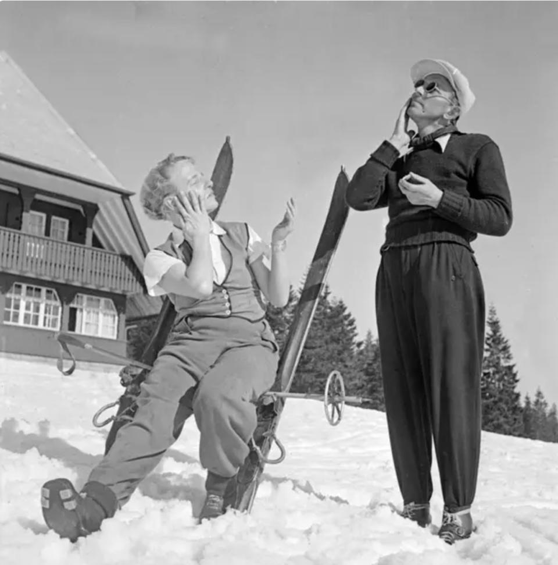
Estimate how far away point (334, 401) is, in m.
2.688
